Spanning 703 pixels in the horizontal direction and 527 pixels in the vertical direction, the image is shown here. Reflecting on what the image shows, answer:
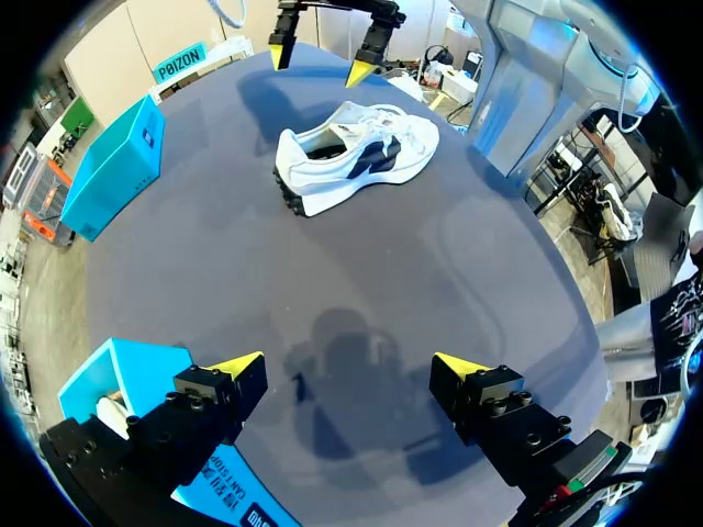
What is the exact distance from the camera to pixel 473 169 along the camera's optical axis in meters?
0.374

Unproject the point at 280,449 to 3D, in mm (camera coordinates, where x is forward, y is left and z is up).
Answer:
(223, 89, -233)

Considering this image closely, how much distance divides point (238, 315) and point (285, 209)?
0.559ft

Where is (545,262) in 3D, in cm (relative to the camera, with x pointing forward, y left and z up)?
(31.2, -35.7, 1.1)

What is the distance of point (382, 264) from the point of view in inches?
12.11

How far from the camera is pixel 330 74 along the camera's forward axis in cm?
50.4

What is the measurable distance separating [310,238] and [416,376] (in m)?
0.231

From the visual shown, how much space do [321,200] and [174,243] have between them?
0.884 feet

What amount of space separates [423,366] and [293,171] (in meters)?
0.290

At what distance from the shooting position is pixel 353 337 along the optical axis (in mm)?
276

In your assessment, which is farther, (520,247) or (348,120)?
(520,247)

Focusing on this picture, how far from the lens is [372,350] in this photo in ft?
0.888

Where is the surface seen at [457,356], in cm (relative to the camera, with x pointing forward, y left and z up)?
(26.4, -14.0, -11.4)

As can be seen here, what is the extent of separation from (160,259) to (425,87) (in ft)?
8.662

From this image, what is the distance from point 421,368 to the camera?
26.3cm

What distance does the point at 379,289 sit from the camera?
0.296 meters

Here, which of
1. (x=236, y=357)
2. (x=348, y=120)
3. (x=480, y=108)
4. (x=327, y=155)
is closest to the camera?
(x=236, y=357)

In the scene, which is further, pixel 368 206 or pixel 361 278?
pixel 368 206

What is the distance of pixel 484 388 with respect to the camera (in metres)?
0.061

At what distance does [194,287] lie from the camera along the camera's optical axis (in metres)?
0.293

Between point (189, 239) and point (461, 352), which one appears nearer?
point (461, 352)

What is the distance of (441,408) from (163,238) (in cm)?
52.1

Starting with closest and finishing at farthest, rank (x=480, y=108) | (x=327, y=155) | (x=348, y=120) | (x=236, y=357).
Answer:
(x=236, y=357) → (x=348, y=120) → (x=327, y=155) → (x=480, y=108)
